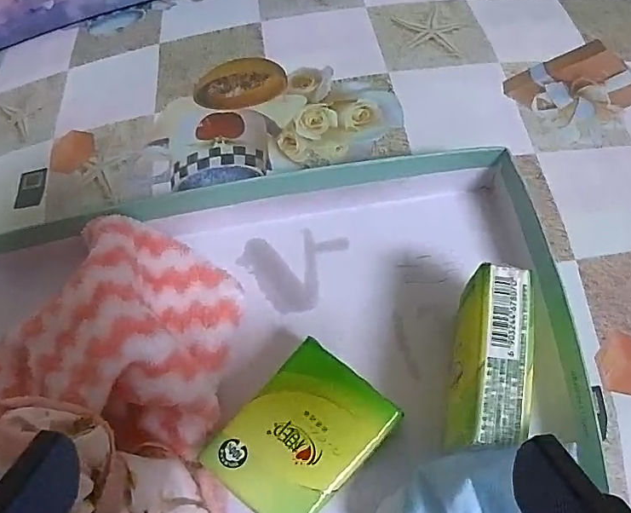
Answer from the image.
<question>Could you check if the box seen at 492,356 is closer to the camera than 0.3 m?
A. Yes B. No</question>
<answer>A.</answer>
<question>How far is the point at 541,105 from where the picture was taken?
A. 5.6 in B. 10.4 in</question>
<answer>B.</answer>
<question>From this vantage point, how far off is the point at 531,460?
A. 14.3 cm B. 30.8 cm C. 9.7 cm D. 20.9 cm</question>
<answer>C.</answer>
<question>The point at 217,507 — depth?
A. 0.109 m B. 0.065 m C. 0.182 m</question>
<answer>C.</answer>
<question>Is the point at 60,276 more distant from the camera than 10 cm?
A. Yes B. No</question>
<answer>A.</answer>
